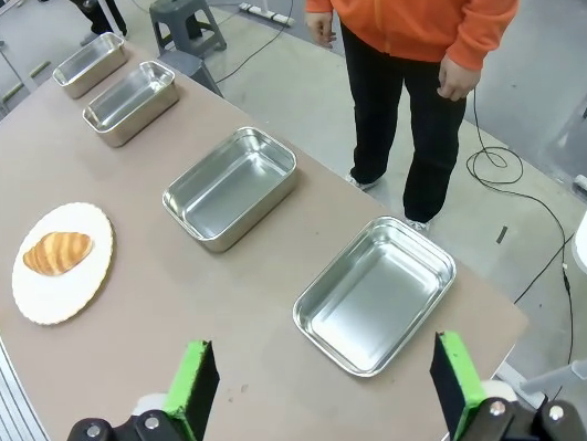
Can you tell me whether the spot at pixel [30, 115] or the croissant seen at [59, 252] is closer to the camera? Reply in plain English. Measured from the camera, the closer of the spot at pixel [30, 115] and the croissant seen at [59, 252] is the croissant seen at [59, 252].
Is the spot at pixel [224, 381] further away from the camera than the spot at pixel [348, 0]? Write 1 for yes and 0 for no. 0
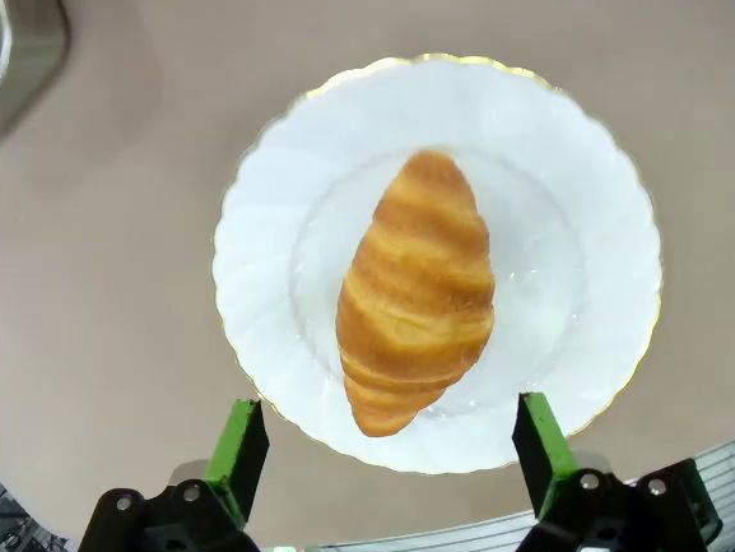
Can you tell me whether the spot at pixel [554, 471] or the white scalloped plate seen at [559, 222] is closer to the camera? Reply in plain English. Measured from the camera, the closer of the spot at pixel [554, 471] and the white scalloped plate seen at [559, 222] is the spot at pixel [554, 471].
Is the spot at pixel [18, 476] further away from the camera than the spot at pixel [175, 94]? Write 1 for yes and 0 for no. 1
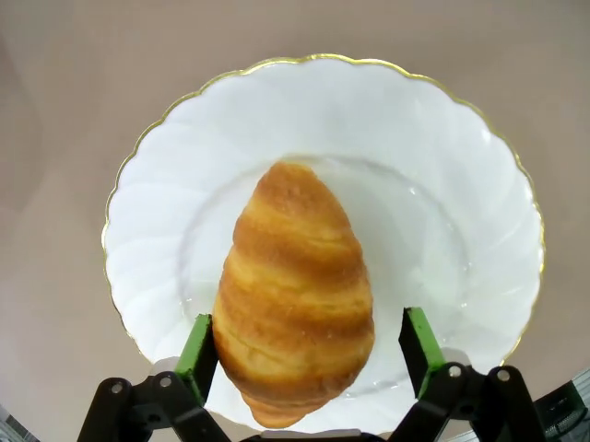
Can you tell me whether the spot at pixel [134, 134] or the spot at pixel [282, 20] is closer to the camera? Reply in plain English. Measured from the camera, the closer of the spot at pixel [134, 134] and the spot at pixel [282, 20] is the spot at pixel [282, 20].
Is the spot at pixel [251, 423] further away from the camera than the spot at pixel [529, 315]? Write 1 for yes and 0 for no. 1
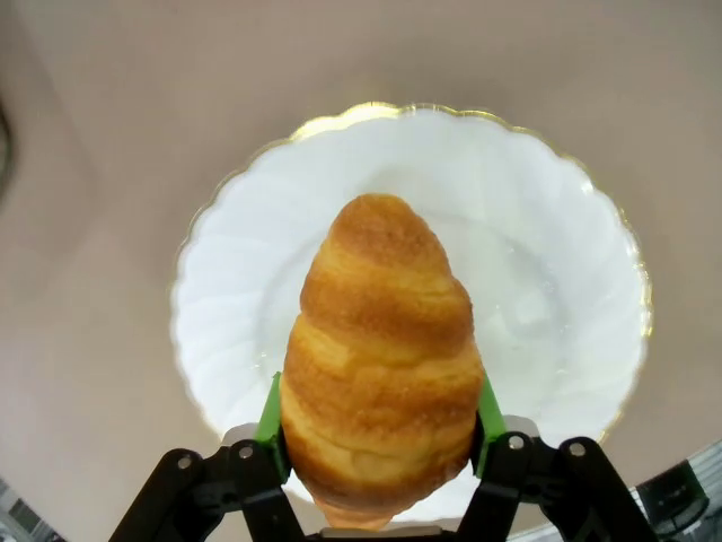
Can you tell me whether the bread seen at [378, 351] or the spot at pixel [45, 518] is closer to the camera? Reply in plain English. Measured from the camera, the closer of the bread seen at [378, 351] and the spot at pixel [45, 518] is the bread seen at [378, 351].
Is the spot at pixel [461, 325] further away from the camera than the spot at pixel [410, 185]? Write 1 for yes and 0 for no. 0
